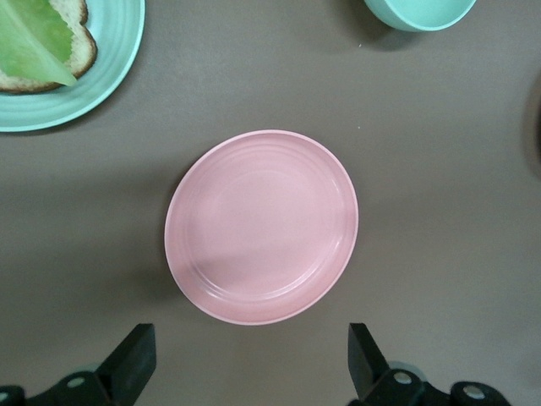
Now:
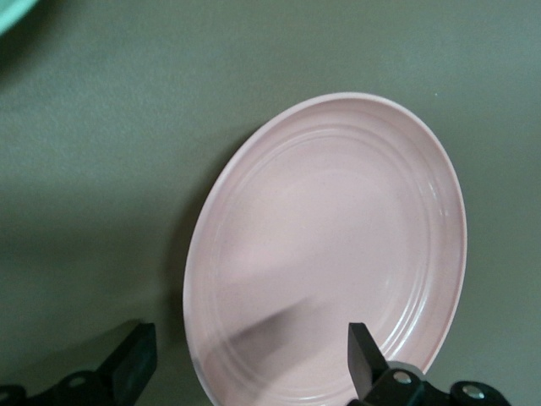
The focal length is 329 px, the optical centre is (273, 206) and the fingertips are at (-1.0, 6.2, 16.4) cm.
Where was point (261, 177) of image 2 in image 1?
[220, 169]
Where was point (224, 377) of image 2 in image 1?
[193, 283]
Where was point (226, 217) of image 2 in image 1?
[196, 189]
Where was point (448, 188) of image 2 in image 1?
[348, 193]
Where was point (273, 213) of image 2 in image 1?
[227, 191]
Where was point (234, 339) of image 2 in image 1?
[198, 261]
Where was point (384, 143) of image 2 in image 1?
[306, 159]
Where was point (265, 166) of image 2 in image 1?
[222, 164]
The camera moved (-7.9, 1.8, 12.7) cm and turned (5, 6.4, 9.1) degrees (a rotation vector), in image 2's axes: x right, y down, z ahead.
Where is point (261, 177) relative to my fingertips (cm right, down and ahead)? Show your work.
In image 1: (220, 169)
Lens distortion: small
With the camera's turn undone = (220, 169) rotated by (-5, -6.4, -9.1) degrees = (179, 209)
Shift in x = 179 − 261 = -82 px
Pixels from centre = 179 − 273 = -94 px
Depth = (focal length × move right − pixels from centre × move ahead) / shift = (329 × (-7.9) − (-94) × 12.7) / (-82) = (-2599.1 − (-1193.8)) / (-82) = -1405.3 / (-82) = 17.1 cm
Right of the camera = (x − centre x) × depth / focal length = (261 − 273) × 17.1 / 329 = -0.6 cm
Down from the camera = (y − centre y) × depth / focal length = (177 − 206) × 17.1 / 329 = -1.5 cm
From the fingertips = (right, down, depth) − fingertips = (-0.6, -1.5, 17.1) − (-1.0, 6.2, 16.4) = (0.4, -7.7, 0.7) cm
Between the fingers? no
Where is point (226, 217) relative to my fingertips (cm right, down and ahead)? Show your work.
In image 1: (196, 189)
Lens distortion: small
With the camera's turn undone = (196, 189) rotated by (-5, -6.4, -9.1) degrees = (157, 233)
Shift in x = 157 − 226 = -69 px
Pixels from centre = 157 − 273 = -116 px
Depth = (focal length × move right − pixels from centre × move ahead) / shift = (329 × (-7.9) − (-116) × 12.7) / (-69) = (-2599.1 − (-1473.2)) / (-69) = -1125.9 / (-69) = 16.3 cm
Right of the camera = (x − centre x) × depth / focal length = (226 − 273) × 16.3 / 329 = -2.3 cm
Down from the camera = (y − centre y) × depth / focal length = (217 − 206) × 16.3 / 329 = 0.5 cm
From the fingertips = (right, down, depth) − fingertips = (-2.3, 0.5, 16.3) − (-1.0, 6.2, 16.4) = (-1.3, -5.7, -0.1) cm
Between the fingers? no
